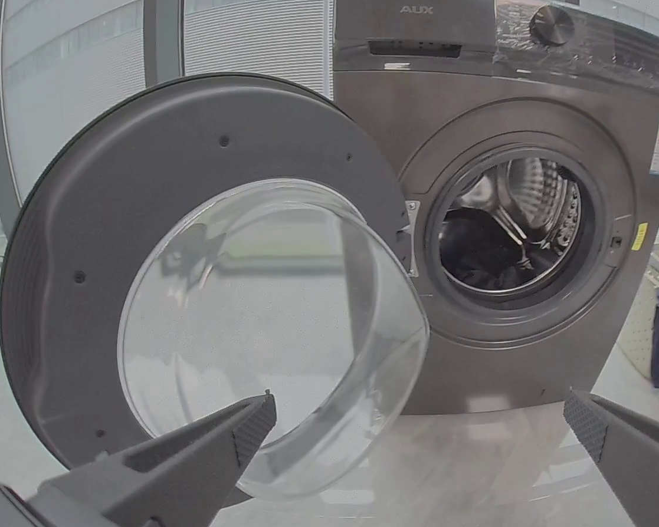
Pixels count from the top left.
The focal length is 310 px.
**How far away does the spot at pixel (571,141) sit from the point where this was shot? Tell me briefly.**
Looks like 33.3 cm.

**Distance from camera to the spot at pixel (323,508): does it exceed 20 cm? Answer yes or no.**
yes

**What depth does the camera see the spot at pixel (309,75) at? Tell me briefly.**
Looks like 105.8 cm.

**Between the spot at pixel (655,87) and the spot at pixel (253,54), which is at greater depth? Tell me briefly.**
Looks like the spot at pixel (253,54).

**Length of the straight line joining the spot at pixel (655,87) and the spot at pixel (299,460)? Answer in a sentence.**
That's roughly 69.7 cm.

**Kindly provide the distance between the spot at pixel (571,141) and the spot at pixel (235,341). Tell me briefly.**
Around 50.0 cm, point to point.

